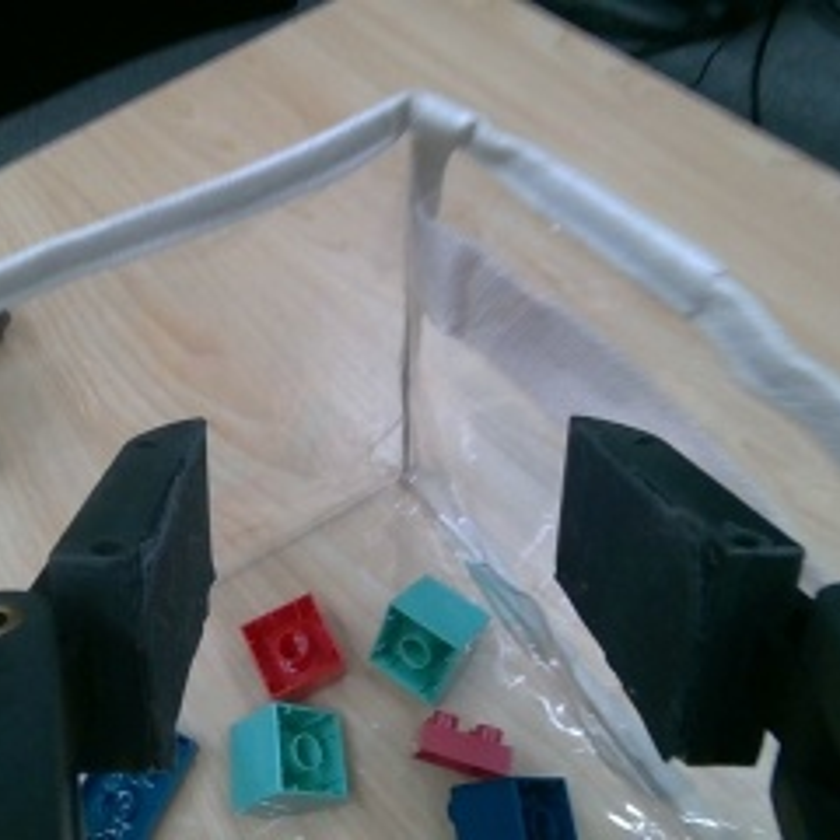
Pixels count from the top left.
Would 'it's to the left of the teal brick @ 428,638' be a correct hint for locating the red brick @ 292,642 in this photo? -> yes
Turn this picture upside down. Is the teal brick @ 428,638 then on the right or left of the red brick @ 292,642? -> left
